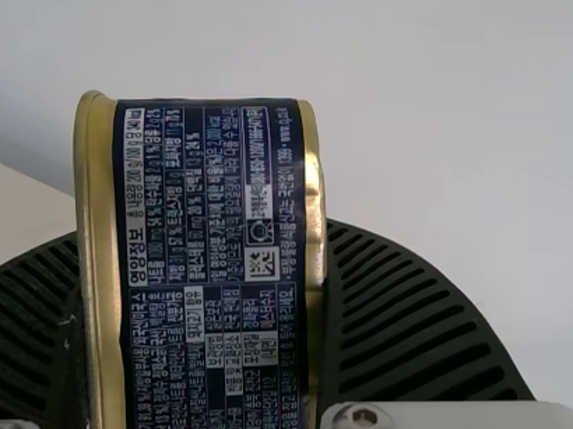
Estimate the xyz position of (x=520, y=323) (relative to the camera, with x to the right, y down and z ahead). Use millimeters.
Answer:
(385, 180, 911)

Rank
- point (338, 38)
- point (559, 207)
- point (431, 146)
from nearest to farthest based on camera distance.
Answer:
point (338, 38)
point (431, 146)
point (559, 207)

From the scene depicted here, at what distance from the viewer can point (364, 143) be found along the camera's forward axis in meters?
0.588

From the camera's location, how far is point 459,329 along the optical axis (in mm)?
95

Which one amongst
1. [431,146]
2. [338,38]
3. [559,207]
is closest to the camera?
[338,38]

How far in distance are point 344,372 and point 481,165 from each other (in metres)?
0.578

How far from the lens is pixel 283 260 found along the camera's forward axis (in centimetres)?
10.4

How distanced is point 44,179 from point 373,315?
55.2 centimetres

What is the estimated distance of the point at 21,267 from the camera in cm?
10.6

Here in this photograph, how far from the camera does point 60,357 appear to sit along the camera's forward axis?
0.279ft

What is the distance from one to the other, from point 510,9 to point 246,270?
47.1cm

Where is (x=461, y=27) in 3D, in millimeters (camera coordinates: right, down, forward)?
(156, -167, 493)

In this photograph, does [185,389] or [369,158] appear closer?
[185,389]

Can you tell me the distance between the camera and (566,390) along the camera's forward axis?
1.149m

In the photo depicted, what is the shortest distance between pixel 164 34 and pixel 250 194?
0.410m

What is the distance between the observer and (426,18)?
1.588 feet

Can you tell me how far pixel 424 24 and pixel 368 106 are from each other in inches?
3.80

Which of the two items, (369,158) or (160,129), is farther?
(369,158)

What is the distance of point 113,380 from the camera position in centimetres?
10.0

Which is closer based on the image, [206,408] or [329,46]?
[206,408]

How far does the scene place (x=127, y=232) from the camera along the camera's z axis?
0.326 feet

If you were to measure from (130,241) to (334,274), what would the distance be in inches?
1.57

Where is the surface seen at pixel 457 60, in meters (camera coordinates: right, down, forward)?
(0.160, -0.144, 0.518)
